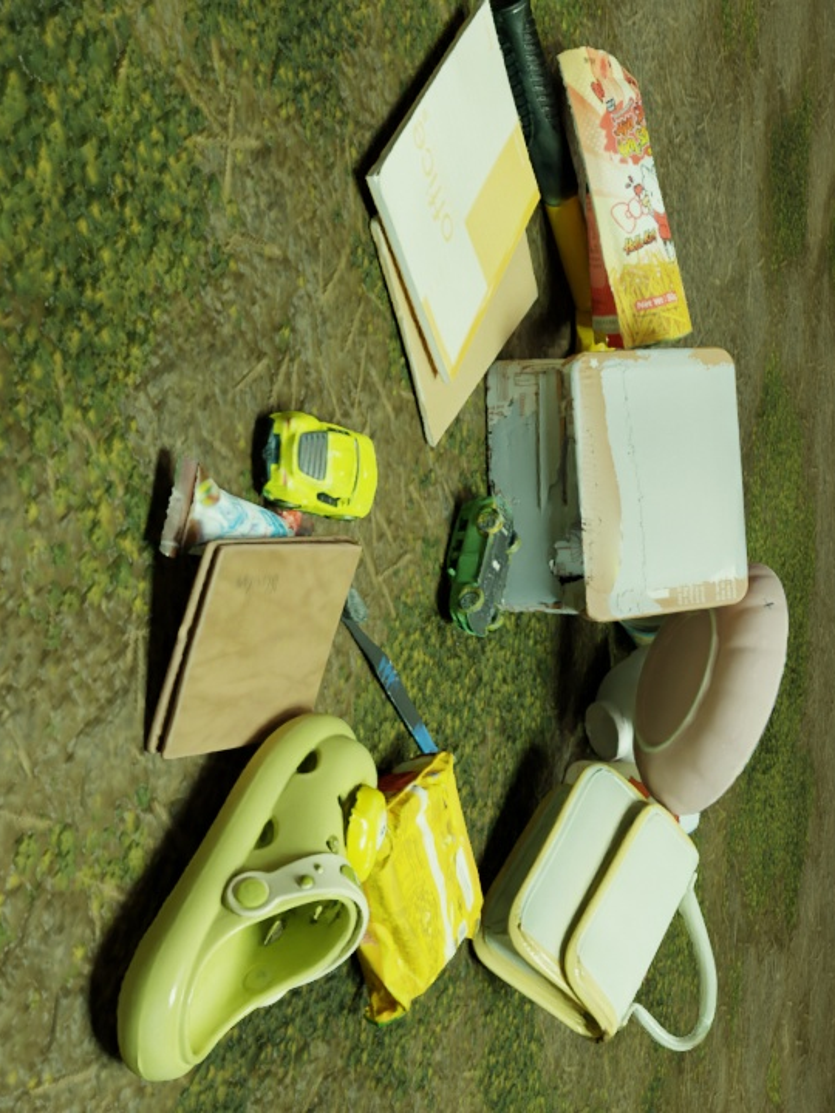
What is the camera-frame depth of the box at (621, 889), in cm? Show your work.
Edges: (653, 800), (575, 990)
Actual span across the view ≈ 15.8 cm
Span in pixels = √((653 - 575)² + (990 - 800)²) = 205 px
Focal length ≈ 1420 px
Distance = focal length · actual span / span in pixels = 1420 · 15.8 / 205 = 109.4 cm
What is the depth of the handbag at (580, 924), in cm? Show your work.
Edges: (594, 761), (594, 1038)
Actual span across the view ≈ 19.1 cm
Span in pixels = 1038 - 761 = 277 px
Distance = focal length · actual span / span in pixels = 1420 · 19.1 / 277 = 97.9 cm
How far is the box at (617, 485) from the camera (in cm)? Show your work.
Edges: (617, 351), (617, 621)
Actual span across the view ≈ 18.5 cm
Span in pixels = 621 - 351 = 270 px
Distance = focal length · actual span / span in pixels = 1420 · 18.5 / 270 = 97.3 cm
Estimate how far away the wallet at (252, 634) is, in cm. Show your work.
Edges: (147, 749), (360, 546)
Actual span across the view ≈ 13.5 cm
Span in pixels = √((360 - 147)² + (749 - 546)²) = 294 px
Distance = focal length · actual span / span in pixels = 1420 · 13.5 / 294 = 65.2 cm
